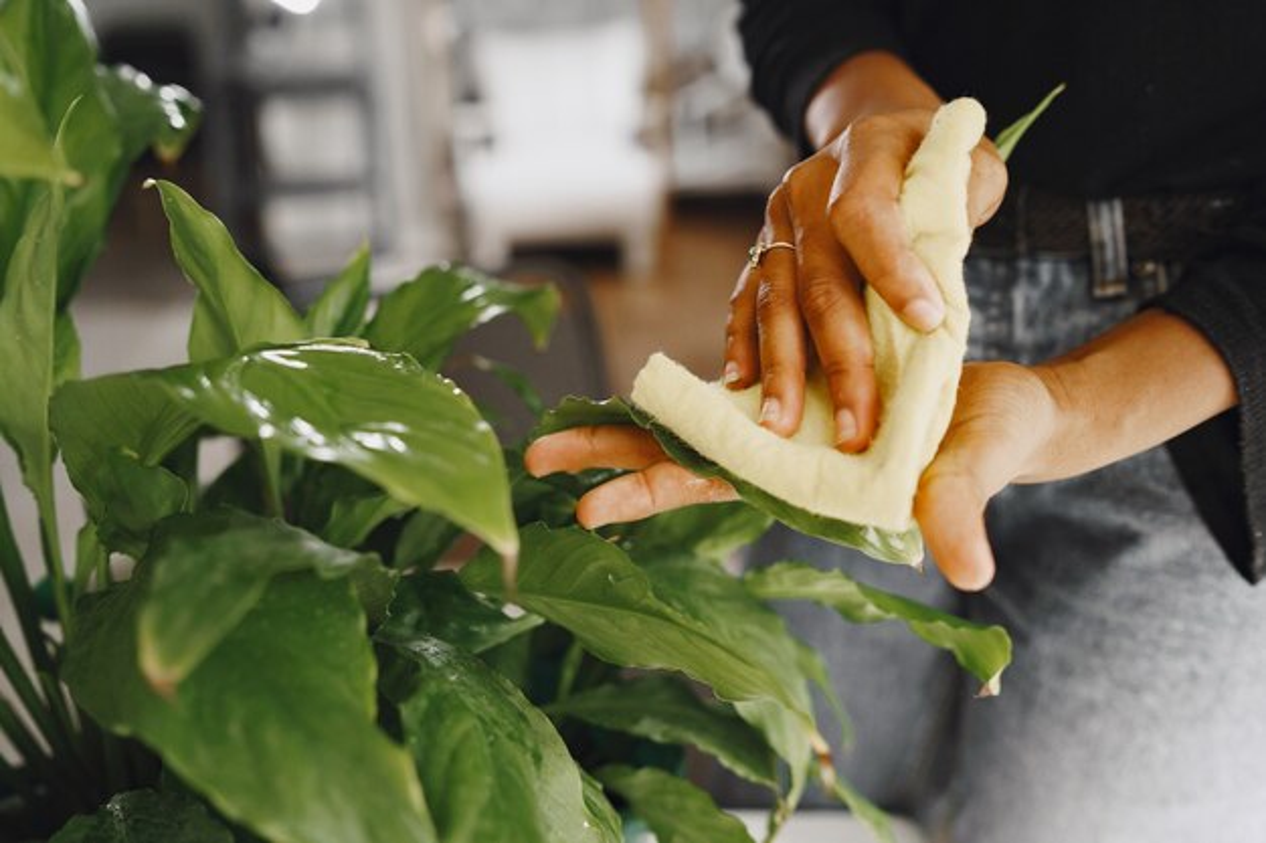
what is distance of the belt loop near (1107,249) to the camera
Answer: Somewhere near 33.5 inches.
The dark belt — depth?
Answer: Depth: 33.4 inches.
Compute the depth of the large green leaf near (747,490) in camera coordinates.
Answer: About 25.5 inches.
What is the distance between the camera and the spot at (302,666)?
Answer: Roughly 21.3 inches.
what depth is the spot at (83,144) at
Answer: The spot at (83,144) sits about 30.3 inches away.
Please report the distance between the lens and the spot at (1141,342).
Answer: Depth: 29.7 inches.
How much distance separates the camera from the spot at (460,688)?
Answer: The depth is 23.8 inches.
Say how far the dark belt near (1111,233) is from the spot at (302,666).
Answer: ~18.8 inches
